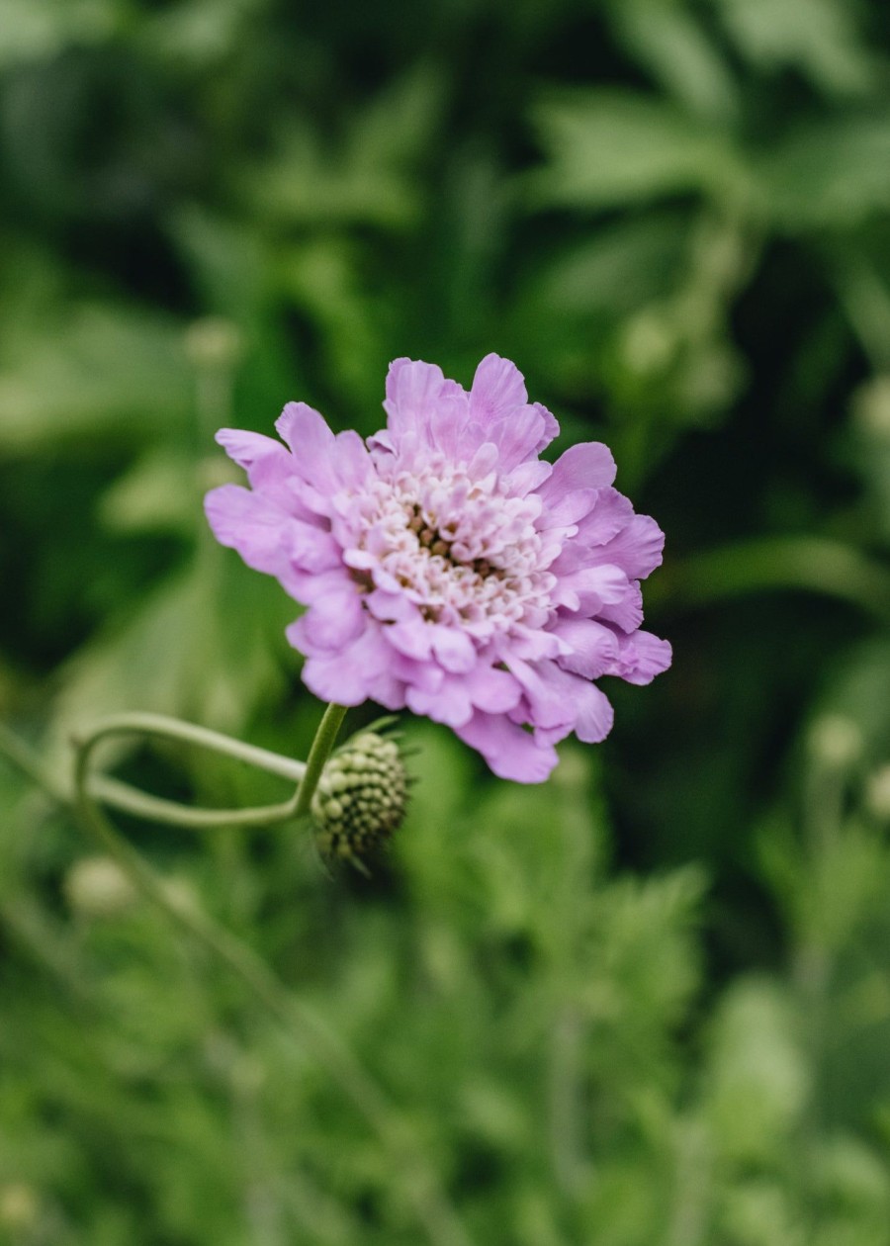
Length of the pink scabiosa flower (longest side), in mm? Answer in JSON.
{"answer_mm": 56}
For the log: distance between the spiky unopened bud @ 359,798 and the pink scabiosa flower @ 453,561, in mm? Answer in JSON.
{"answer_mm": 32}
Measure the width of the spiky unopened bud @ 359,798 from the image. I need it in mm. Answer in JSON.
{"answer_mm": 11}
